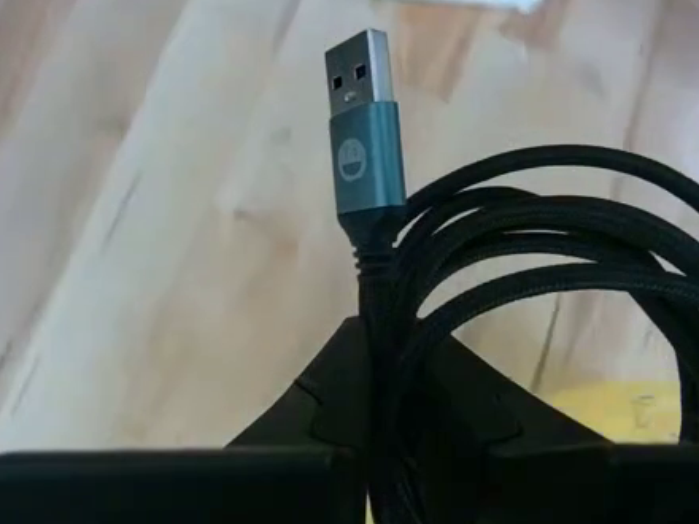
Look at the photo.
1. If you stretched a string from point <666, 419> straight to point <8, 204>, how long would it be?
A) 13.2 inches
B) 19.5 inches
A
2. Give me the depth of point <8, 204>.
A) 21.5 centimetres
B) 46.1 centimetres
A
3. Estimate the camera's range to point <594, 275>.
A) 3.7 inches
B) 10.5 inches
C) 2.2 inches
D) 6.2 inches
A
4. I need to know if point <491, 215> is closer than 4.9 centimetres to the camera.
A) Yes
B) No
B
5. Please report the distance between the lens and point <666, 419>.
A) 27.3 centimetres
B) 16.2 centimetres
A
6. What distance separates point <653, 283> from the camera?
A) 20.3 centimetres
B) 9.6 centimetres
B
